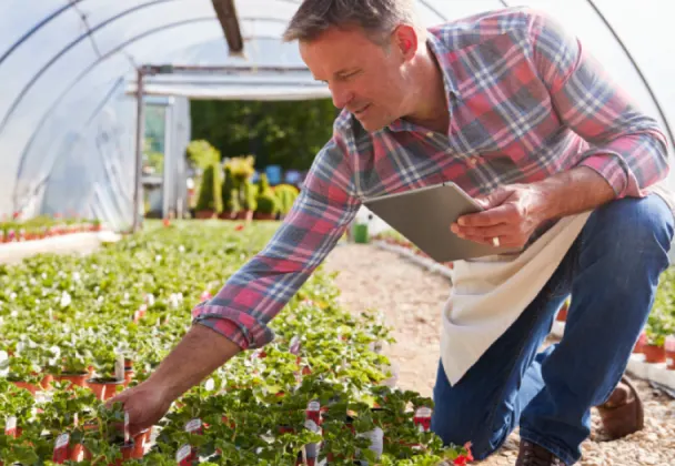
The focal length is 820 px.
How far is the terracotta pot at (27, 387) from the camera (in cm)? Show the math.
Endpoints: (14, 381), (35, 393)
True span ≈ 7.6 cm
Span in the image = sqrt((35 - 14)^2 + (393 - 381)^2) = 24 px
Depth = focal length * true span / span in the image = 820 * 7.6 / 24 = 259.7 cm
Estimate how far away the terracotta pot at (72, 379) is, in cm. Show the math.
Endpoints: (54, 378), (88, 378)
True span ≈ 11.2 cm
Span in the image = 88 - 54 = 34 px
Depth = focal length * true span / span in the image = 820 * 11.2 / 34 = 270.1 cm
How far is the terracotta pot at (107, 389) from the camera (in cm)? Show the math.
Endpoints: (87, 384), (123, 385)
True span ≈ 11.3 cm
Span in the image = sqrt((123 - 87)^2 + (385 - 384)^2) = 36 px
Depth = focal length * true span / span in the image = 820 * 11.3 / 36 = 257.4 cm
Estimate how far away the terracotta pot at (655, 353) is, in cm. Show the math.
Endpoints: (643, 352), (665, 352)
True span ≈ 10.1 cm
Span in the image = 665 - 643 = 22 px
Depth = focal length * true span / span in the image = 820 * 10.1 / 22 = 376.5 cm
